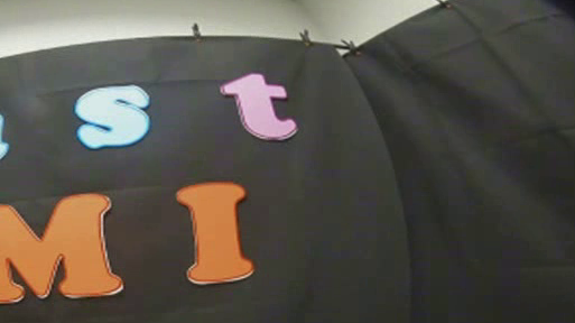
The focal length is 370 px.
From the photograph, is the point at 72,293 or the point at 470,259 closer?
the point at 72,293

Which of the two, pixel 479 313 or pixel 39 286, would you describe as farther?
pixel 479 313

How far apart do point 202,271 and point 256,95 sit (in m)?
0.569

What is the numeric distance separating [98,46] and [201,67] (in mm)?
298

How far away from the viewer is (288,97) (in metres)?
1.089

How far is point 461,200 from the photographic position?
3.211 ft

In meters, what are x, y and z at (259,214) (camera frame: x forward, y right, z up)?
(0.916, -0.070, -0.153)

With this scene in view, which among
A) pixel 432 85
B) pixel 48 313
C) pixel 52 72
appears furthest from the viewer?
pixel 432 85

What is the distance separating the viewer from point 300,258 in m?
0.926

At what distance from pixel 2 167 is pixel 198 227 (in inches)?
20.62

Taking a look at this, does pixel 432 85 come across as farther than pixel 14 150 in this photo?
Yes

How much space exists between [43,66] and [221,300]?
2.833ft

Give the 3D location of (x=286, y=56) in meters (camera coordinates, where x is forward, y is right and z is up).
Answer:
(1.137, 0.018, 0.384)

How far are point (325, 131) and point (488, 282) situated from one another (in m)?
0.665

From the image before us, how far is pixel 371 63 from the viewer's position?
4.202ft

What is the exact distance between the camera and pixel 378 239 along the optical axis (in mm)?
1045

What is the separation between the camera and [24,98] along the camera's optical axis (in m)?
0.779

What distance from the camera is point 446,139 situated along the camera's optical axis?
1.036 metres

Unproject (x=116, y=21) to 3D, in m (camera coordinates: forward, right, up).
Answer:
(1.260, -0.592, 0.681)

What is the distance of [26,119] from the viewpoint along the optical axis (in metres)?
0.766

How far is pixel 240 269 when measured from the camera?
2.787 ft

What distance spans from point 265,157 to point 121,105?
0.400m

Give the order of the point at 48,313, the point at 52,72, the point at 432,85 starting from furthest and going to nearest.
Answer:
the point at 432,85, the point at 52,72, the point at 48,313
